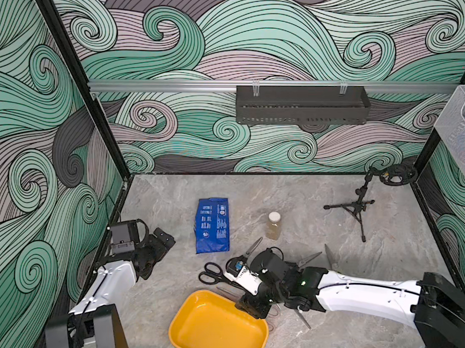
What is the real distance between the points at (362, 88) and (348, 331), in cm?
72.7
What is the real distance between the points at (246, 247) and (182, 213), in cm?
27.4
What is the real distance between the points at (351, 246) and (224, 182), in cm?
53.6
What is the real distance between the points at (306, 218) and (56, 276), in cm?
79.4
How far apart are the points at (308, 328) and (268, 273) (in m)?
0.33
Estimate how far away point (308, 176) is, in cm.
123.1
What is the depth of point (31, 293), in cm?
75.9
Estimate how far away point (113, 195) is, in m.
1.20
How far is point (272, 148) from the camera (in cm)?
119.5
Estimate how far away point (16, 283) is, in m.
0.71
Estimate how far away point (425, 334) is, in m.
0.45
